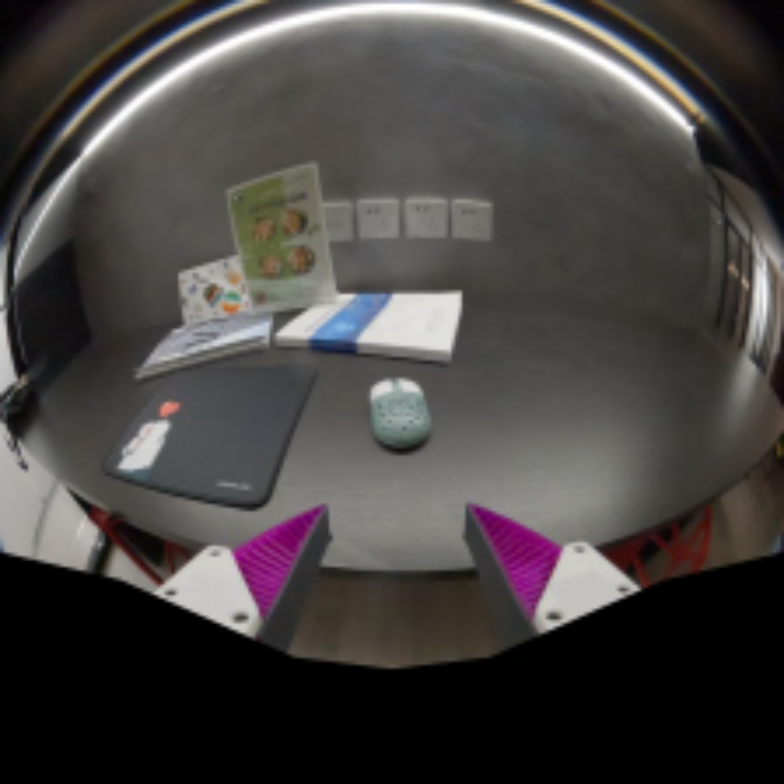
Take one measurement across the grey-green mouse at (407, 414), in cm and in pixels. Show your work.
True size ≈ 5.8 cm
Opposite edges: (372, 414), (428, 414)
Size in pixels = 428 − 372 = 56 px
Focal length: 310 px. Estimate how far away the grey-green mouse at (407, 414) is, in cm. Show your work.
Distance = focal length × true size ÷ size in pixels = 310 × 5.8 ÷ 56 = 32.1 cm
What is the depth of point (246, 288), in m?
0.61
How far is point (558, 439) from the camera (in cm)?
30.5
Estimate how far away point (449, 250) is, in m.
0.62
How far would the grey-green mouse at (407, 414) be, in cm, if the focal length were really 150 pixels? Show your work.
Distance = focal length × true size ÷ size in pixels = 150 × 5.8 ÷ 56 = 15.5 cm
